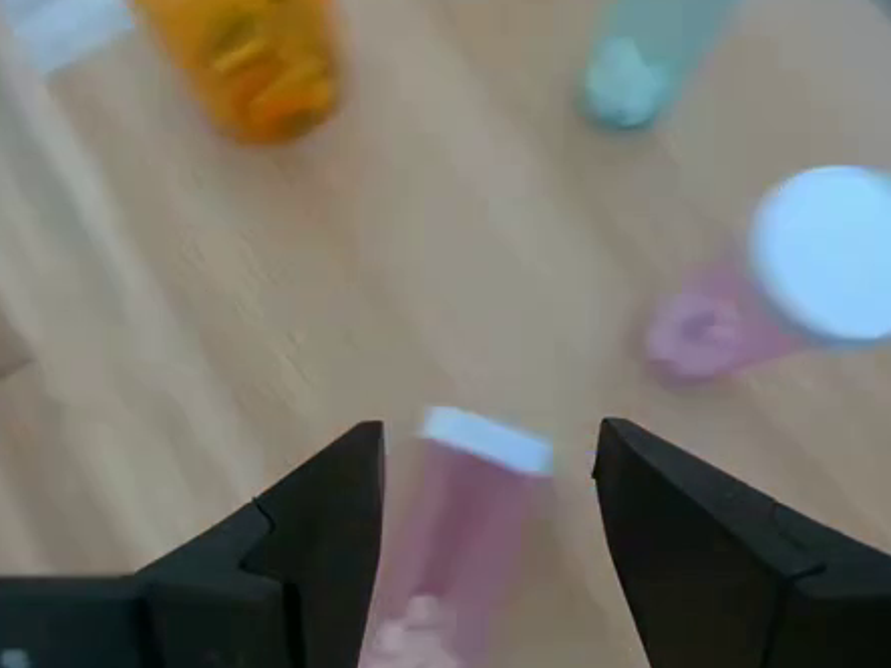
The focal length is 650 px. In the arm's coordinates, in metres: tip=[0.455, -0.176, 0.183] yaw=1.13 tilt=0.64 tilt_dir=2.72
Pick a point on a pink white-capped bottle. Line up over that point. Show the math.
Pink white-capped bottle: at (455, 526)
Where the gripper would land: (462, 493)
Gap right in the picture ≈ -0.003 m
Gap up in the picture ≈ -0.014 m
Picture right, in the arm's axes = (cos(yaw), sin(yaw)) = (cos(1.13), sin(1.13)) = (0.427, 0.904)
Picture up, in the arm's axes = (-sin(yaw), cos(yaw)) = (-0.904, 0.427)
Move = gap right × picture right + gap up × picture up = -0.003 × (0.427, 0.904) + (-0.014) × (-0.904, 0.427) = (0.011, -0.009) m
New position = tip + move = (0.455, -0.176) + (0.011, -0.009) = (0.466, -0.185) m
Distance to move = √(0.011² + (-0.009)²) = 0.014 m
Already lined up (within 0.02 m)? 0.014 < 0.02, so yes
